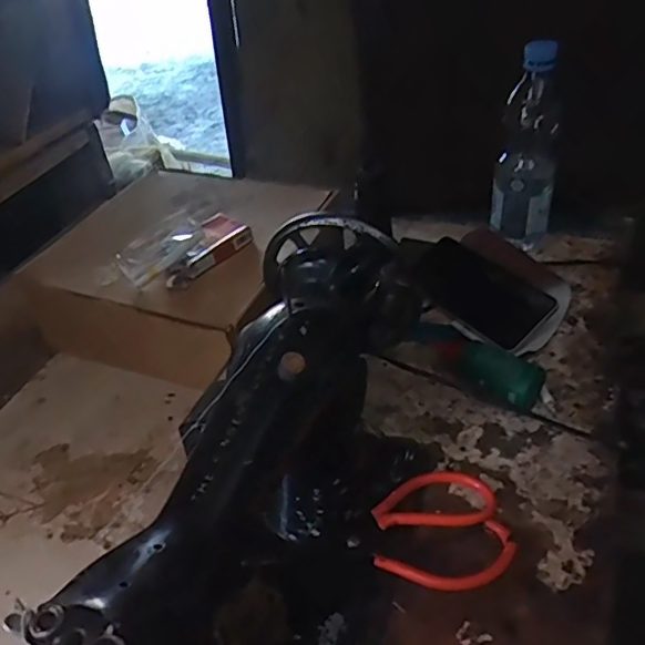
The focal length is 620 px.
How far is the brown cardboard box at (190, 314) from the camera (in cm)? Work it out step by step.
Opposite edges: (40, 325), (334, 193)
Real size ≈ 36.5 cm
Size in pixels = √((334 - 40)² + (325 - 193)²) = 322 px
Distance from the camera = focal length × real size / size in pixels = 620 × 36.5 / 322 = 70.3 cm
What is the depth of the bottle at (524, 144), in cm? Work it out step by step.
Opposite edges: (541, 39), (515, 245)
Real size ≈ 23.0 cm
Size in pixels = √((541 - 515)² + (245 - 39)²) = 208 px
Distance from the camera = focal length × real size / size in pixels = 620 × 23.0 / 208 = 68.6 cm
